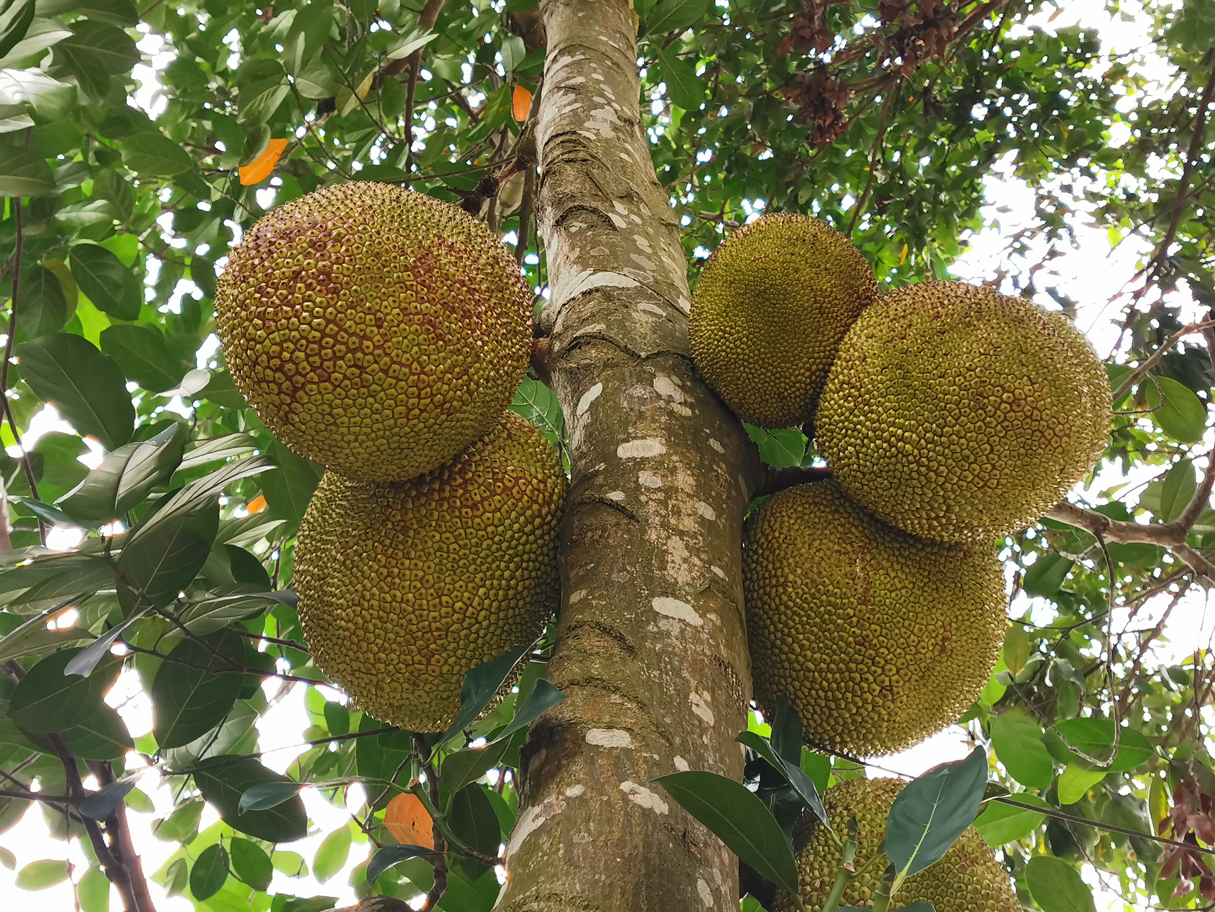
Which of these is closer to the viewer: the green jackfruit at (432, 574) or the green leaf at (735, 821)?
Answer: The green leaf.
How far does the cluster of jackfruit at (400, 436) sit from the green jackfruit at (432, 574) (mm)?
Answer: About 133 millimetres.
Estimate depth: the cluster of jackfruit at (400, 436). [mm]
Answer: About 1039 millimetres.
